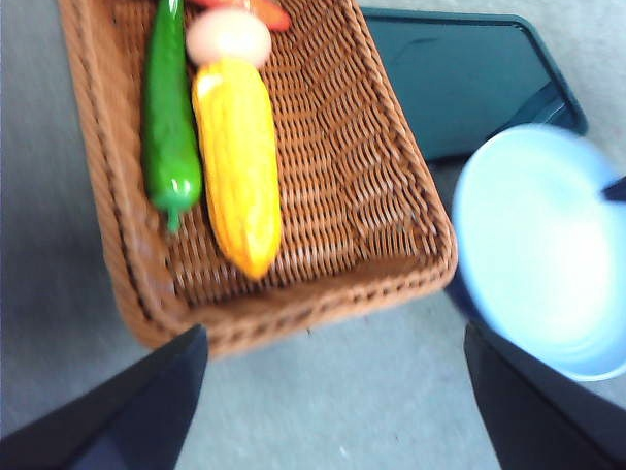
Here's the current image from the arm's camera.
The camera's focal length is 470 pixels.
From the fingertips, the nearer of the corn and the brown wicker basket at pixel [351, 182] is the corn.
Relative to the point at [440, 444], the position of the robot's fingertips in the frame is higher.
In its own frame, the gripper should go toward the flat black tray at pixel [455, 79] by 11.6 cm to the right and 4.1 cm up.
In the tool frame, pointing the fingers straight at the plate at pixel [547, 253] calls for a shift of 18.2 cm to the right and 9.9 cm down.
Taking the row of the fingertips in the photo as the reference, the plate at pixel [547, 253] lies above it.
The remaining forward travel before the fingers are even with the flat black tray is 38.2 cm.
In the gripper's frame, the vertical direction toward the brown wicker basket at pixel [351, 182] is down.
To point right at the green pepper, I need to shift 10.2 cm to the left and 3.6 cm up.
